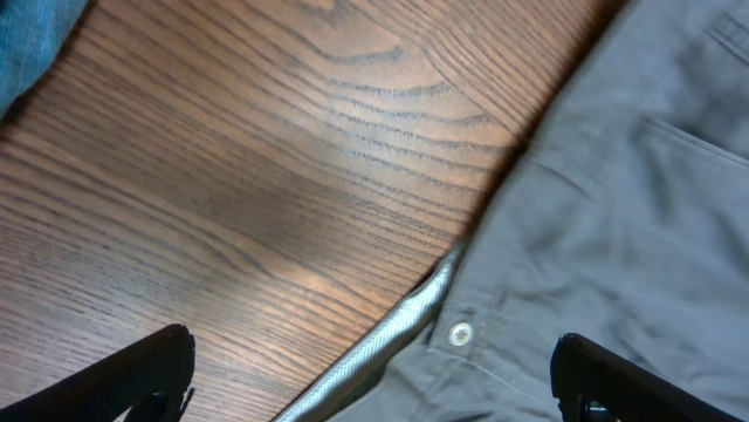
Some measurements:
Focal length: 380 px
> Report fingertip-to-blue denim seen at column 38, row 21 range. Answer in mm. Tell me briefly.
Estimated at 157 mm.
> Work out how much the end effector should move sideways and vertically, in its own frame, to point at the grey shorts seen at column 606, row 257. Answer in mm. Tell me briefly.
Go 158 mm right and 68 mm down.
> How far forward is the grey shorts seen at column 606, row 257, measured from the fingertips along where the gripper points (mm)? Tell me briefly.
About 147 mm.
